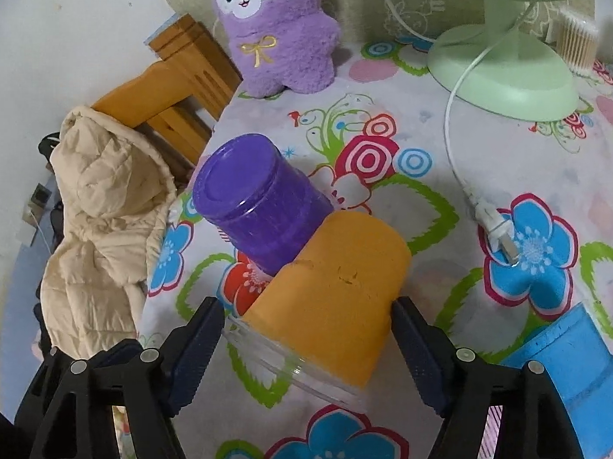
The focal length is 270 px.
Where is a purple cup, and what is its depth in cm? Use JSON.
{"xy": [247, 191], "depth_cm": 12.0}
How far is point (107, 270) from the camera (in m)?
0.38
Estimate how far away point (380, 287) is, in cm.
11.4
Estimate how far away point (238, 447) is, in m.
0.14
